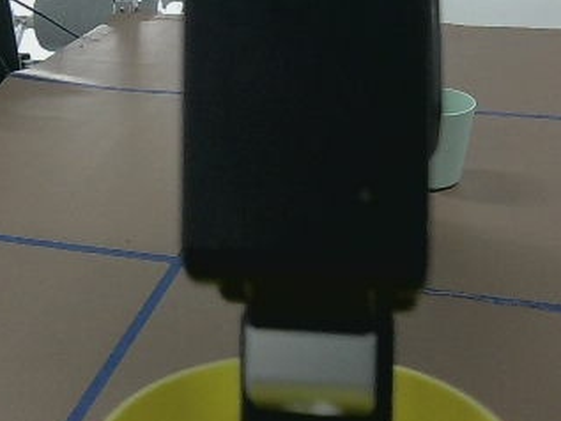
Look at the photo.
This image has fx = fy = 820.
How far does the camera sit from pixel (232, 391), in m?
Roughly 0.243 meters from the viewpoint.
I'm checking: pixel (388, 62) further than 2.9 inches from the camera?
Yep
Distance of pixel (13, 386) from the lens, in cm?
I'd estimate 56.1 centimeters.
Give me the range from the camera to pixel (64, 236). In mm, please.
About 740 millimeters from the camera.
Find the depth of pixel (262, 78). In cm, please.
The depth is 12.0 centimeters.
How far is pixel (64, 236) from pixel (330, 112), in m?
I'd say 0.654 meters.
